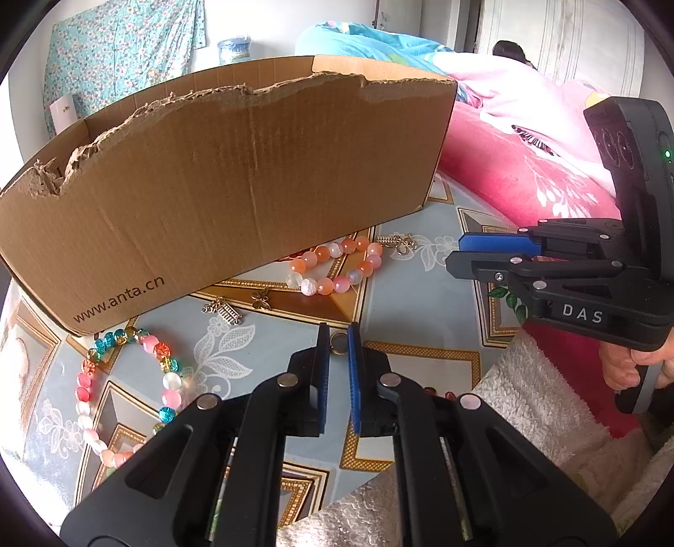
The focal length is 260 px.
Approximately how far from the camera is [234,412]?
6.8cm

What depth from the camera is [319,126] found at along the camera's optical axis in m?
0.112

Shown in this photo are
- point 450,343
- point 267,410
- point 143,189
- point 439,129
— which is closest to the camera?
point 267,410

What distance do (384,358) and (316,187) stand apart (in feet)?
0.317

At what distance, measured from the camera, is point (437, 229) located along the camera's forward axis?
0.198 metres

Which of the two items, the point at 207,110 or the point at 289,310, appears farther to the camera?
the point at 289,310

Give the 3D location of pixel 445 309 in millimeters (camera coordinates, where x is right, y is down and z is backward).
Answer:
(66, 25, -148)

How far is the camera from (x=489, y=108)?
429 millimetres

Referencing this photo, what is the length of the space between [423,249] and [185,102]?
0.171 m

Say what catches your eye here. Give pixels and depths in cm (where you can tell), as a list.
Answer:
- multicolour bead bracelet (127, 387)
- cardboard box (236, 181): 11.1 cm
- ring (338, 343)
- orange bead bracelet (337, 269)
- white fluffy towel (535, 404): 10.3 cm

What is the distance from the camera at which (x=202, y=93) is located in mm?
72

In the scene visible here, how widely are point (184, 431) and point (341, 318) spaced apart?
0.101 metres

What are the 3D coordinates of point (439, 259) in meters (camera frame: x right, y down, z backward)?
(0.073, -0.006, -0.176)

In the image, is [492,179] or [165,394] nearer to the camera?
[165,394]

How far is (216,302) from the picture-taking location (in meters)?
0.141

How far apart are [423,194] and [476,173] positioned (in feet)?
0.465

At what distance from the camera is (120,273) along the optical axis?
0.103 m

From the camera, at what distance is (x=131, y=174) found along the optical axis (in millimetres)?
77
